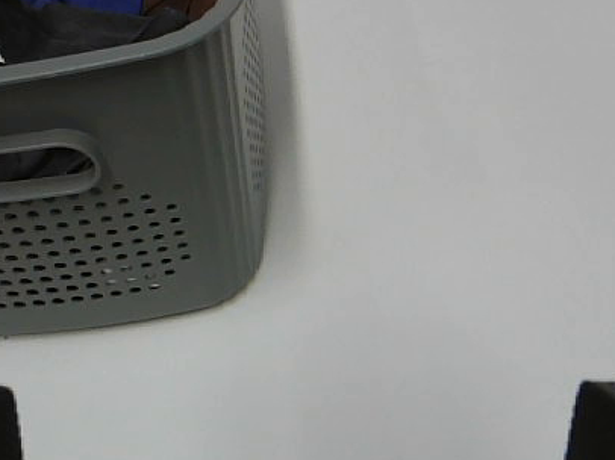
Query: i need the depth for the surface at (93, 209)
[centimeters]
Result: Approximately 34.5 cm
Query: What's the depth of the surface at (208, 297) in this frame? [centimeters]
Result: Approximately 42.5 cm
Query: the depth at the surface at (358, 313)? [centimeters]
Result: Approximately 43.1 cm
